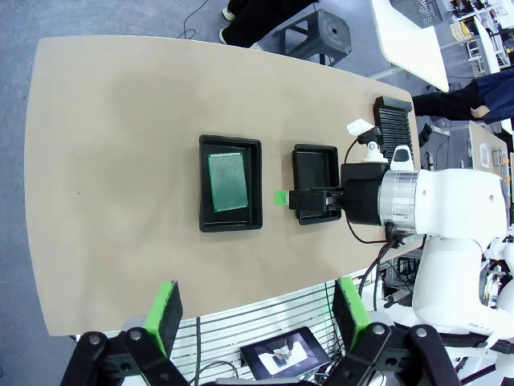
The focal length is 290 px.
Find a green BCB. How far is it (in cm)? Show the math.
Position in the image: (226, 182)
Endpoints: (224, 154), (231, 209)
Size in pixels = sqrt((231 - 224)^2 + (209 - 154)^2) = 55 px
Actual size ≈ 11.7 cm
Distance = focal length * actual size / size in pixels = 290 * 11.7 / 55 = 61.7 cm
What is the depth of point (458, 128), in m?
3.110
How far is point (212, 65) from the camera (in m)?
0.590
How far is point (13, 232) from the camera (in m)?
0.997
